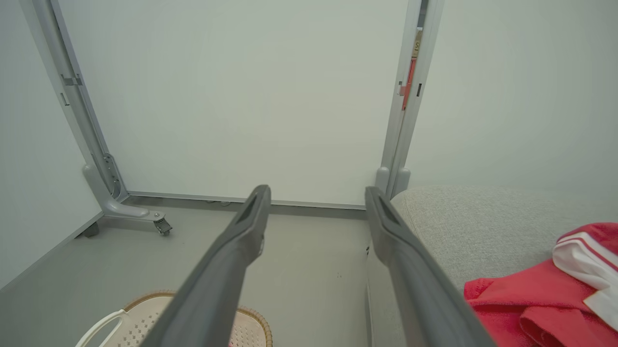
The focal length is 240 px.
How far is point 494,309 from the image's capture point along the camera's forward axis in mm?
210

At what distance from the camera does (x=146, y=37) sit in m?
0.65

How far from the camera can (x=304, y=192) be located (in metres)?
0.84

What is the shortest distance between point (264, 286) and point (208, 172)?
0.43 m

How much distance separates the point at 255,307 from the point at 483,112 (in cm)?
81.6

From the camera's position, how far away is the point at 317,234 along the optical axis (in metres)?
0.82

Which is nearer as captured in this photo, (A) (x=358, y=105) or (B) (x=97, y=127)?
(A) (x=358, y=105)

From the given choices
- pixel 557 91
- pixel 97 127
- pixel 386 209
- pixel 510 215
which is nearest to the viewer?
pixel 386 209

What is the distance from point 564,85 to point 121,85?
4.191ft

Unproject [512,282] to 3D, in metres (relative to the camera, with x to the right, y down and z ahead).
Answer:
(0.201, 0.108, 0.225)

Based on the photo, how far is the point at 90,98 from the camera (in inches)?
29.07

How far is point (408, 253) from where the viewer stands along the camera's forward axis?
0.241 feet

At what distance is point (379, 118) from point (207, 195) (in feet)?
2.18

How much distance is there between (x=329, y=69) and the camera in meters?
0.65

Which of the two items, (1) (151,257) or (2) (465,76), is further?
(1) (151,257)

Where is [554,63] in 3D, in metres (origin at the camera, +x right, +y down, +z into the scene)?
(0.649, -0.288, 0.588)

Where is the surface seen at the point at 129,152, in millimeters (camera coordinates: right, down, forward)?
(-630, -73, 821)

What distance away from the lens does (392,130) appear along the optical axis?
71.6cm

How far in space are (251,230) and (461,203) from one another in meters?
0.42

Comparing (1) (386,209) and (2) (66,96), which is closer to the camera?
(1) (386,209)

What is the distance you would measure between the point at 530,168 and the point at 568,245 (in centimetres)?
65.9

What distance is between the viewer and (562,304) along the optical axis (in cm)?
19.4

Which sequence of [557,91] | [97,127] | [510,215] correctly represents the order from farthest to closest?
1. [97,127]
2. [557,91]
3. [510,215]
